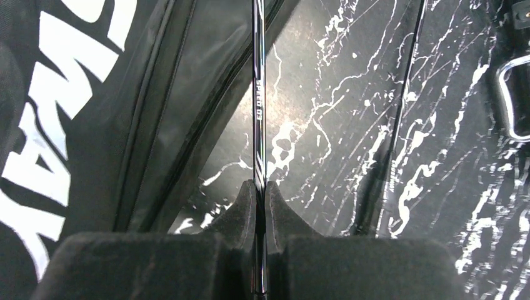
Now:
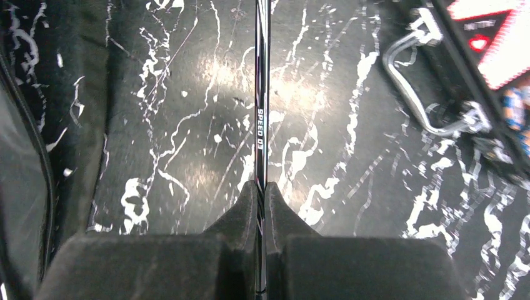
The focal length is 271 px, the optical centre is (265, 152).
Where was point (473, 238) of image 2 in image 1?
[510, 235]
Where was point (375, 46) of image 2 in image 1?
[488, 60]
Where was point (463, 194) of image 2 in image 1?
[512, 196]
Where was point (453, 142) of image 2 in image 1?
[516, 151]
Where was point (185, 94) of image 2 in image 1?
[354, 55]
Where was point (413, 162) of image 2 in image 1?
[489, 161]
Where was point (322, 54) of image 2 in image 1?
[455, 55]
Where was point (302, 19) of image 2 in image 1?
[449, 22]
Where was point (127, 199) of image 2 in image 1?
[278, 141]
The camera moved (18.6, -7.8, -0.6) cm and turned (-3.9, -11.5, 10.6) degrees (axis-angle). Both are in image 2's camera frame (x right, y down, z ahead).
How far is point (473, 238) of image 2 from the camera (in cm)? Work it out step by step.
In image 1: (510, 235)
Lens distortion: small
Corrected for the turn = (510, 235) rotated by (3.9, 11.5, -10.6) degrees = (641, 171)
Shift in x = 641 - 473 = 168 px
Pixels from centre = 641 - 265 = 376 px
Depth = (focal length * move right - pixels from centre * move ahead) / shift = (271 * 18.6 - 376 * (-0.6)) / 168 = (5040.6 - (-225.6)) / 168 = 5266.2 / 168 = 31.3 cm
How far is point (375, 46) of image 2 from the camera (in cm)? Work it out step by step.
In image 1: (488, 60)
Lens distortion: small
Corrected for the turn = (488, 60) rotated by (3.9, 11.5, -10.6) degrees = (579, -40)
Shift in x = 579 - 375 = 204 px
Pixels from centre = 579 - 265 = 314 px
Depth = (focal length * move right - pixels from centre * move ahead) / shift = (271 * 18.6 - 314 * (-0.6)) / 204 = (5040.6 - (-188.4)) / 204 = 5229 / 204 = 25.6 cm
